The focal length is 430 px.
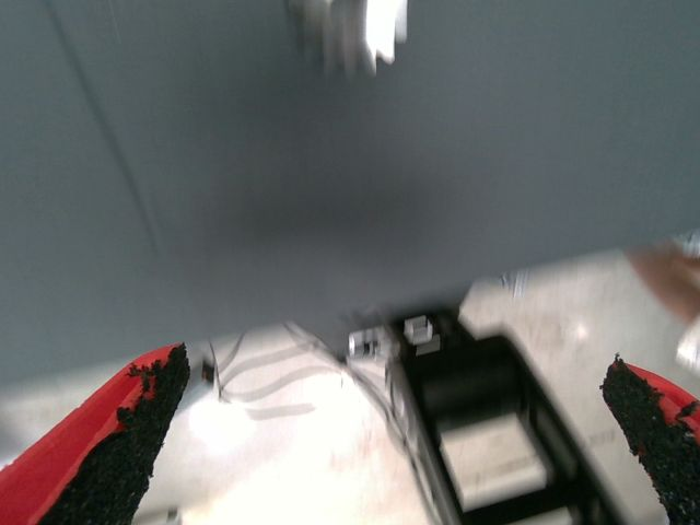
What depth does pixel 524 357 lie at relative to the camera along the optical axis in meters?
0.514

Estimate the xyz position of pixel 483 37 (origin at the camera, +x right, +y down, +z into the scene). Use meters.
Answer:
(0.056, -0.102, 0.187)

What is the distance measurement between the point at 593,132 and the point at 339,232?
0.146 meters

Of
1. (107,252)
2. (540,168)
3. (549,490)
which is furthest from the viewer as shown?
(549,490)

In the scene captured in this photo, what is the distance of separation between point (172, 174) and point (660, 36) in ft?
0.787

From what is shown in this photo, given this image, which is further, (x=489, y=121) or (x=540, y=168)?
(x=540, y=168)

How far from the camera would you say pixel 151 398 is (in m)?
0.079

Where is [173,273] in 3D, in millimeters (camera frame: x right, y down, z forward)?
(-95, 3, 219)

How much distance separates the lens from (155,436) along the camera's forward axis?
0.081m

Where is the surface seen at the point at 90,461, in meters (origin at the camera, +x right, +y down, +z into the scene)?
(-0.040, 0.029, 0.063)

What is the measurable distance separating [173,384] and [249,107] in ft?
0.434

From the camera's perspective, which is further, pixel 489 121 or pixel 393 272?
pixel 393 272

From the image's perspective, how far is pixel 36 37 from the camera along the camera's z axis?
153 mm

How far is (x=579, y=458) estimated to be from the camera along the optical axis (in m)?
0.424

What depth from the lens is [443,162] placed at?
0.711 ft

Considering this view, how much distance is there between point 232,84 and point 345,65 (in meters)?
0.048

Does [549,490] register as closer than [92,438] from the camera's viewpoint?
No

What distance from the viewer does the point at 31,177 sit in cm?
17.9

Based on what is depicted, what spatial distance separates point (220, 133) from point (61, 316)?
0.424ft

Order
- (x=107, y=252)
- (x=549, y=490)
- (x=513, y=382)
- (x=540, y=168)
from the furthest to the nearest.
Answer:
(x=513, y=382), (x=549, y=490), (x=540, y=168), (x=107, y=252)

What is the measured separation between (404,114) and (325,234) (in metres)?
0.072

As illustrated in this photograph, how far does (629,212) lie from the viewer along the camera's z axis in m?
0.266

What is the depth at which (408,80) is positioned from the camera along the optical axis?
7.47 inches
